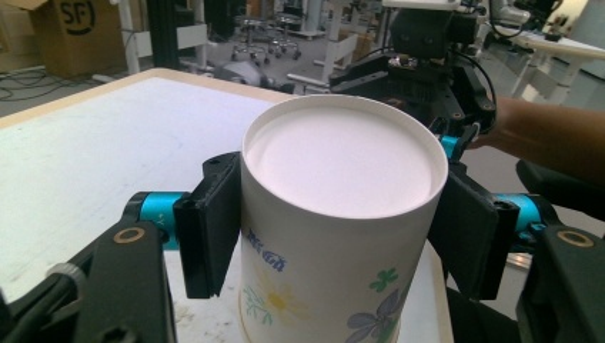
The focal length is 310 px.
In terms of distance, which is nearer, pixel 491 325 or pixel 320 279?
pixel 320 279

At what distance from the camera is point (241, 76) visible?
1959 mm

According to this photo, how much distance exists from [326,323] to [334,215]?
0.037 meters

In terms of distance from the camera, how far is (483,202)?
7.7 cm

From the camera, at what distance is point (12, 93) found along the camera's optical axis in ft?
6.188

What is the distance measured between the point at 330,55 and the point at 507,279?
2092 millimetres

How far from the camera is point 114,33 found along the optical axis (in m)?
2.321

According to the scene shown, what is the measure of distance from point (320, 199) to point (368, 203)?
0.012 metres

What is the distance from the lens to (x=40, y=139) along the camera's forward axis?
0.361 metres

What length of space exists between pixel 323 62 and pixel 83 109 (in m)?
3.388

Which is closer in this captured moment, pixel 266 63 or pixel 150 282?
pixel 150 282

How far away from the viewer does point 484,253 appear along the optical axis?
0.076 metres

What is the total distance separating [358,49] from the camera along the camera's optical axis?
10.762 ft

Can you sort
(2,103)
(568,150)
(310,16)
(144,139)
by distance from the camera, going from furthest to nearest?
1. (310,16)
2. (2,103)
3. (144,139)
4. (568,150)

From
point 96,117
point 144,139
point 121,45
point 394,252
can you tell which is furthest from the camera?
point 121,45

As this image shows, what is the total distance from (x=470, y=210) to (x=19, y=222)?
12.99 inches

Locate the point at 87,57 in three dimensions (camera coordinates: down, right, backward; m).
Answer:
(-0.808, -1.534, -2.192)

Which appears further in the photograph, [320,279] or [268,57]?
[268,57]

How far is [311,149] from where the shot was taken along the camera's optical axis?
0.307 feet

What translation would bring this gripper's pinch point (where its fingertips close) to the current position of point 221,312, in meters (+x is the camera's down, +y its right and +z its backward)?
(0.090, -0.065, -0.099)

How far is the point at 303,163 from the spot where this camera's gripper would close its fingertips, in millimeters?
28

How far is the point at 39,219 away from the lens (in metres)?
0.260

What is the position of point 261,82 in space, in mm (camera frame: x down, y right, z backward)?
(-584, -268, -2033)

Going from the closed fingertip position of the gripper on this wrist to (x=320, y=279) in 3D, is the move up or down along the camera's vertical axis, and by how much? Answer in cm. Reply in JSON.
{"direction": "down", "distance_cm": 2.1}

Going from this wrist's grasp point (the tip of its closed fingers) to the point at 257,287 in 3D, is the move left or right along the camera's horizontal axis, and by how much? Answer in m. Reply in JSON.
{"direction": "left", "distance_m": 0.023}

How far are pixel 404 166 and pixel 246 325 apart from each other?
0.082 metres

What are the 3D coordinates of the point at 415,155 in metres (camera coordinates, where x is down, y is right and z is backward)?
(-0.005, 0.034, -0.093)
